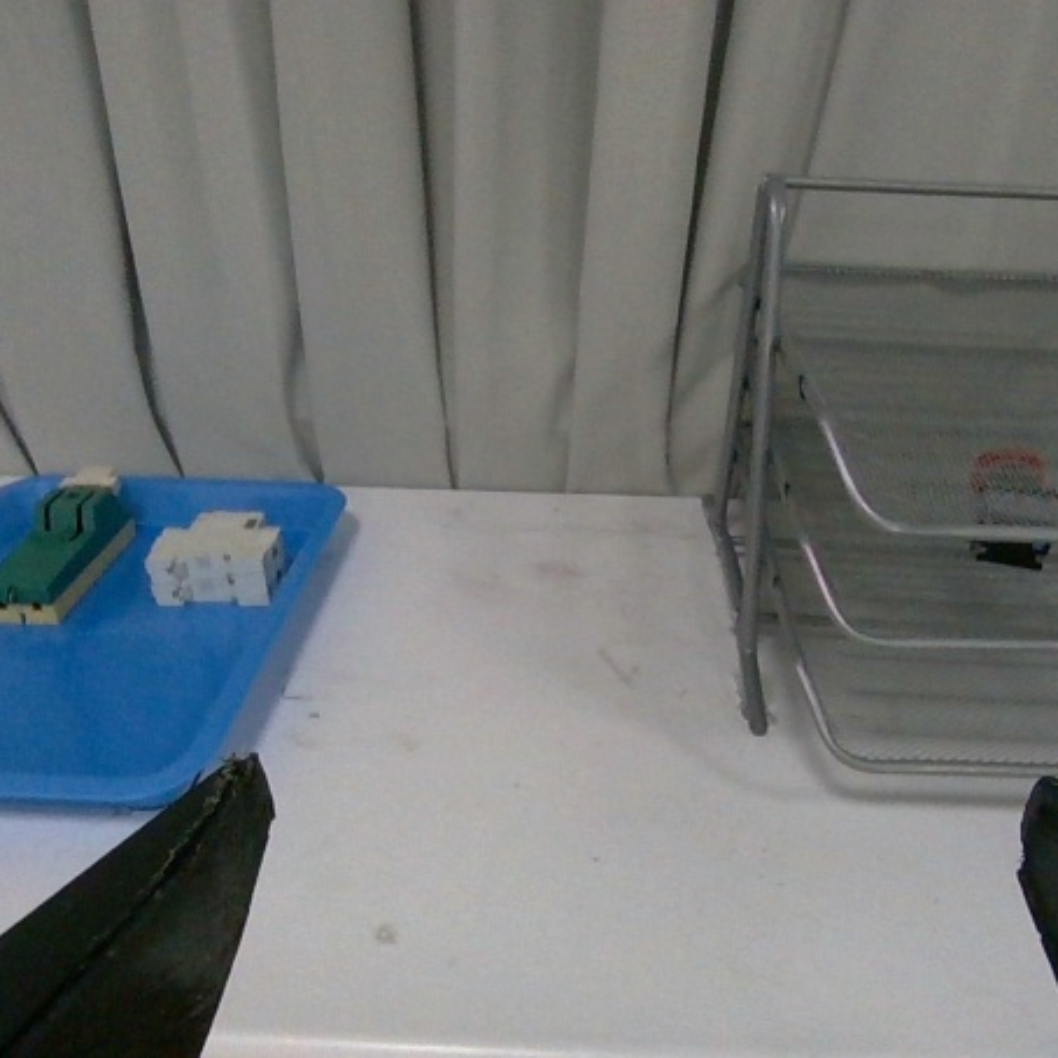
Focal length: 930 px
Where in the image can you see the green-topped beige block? (52, 551)
